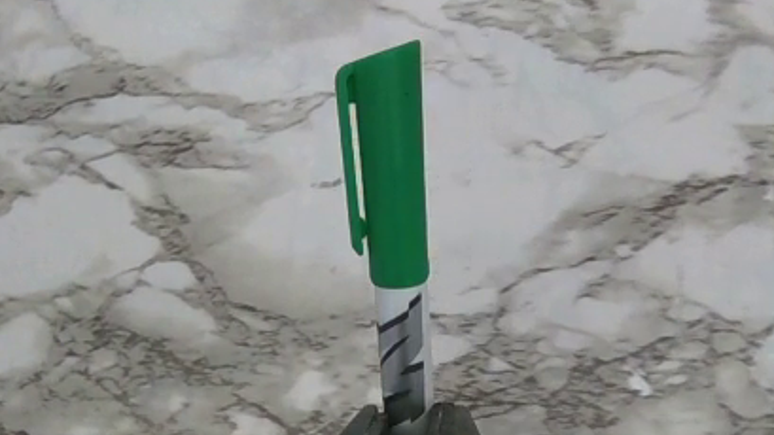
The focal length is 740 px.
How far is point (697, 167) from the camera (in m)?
0.27
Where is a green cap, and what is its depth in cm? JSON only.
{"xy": [383, 84], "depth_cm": 12.1}
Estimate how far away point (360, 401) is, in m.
0.25
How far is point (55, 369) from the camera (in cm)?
24.3
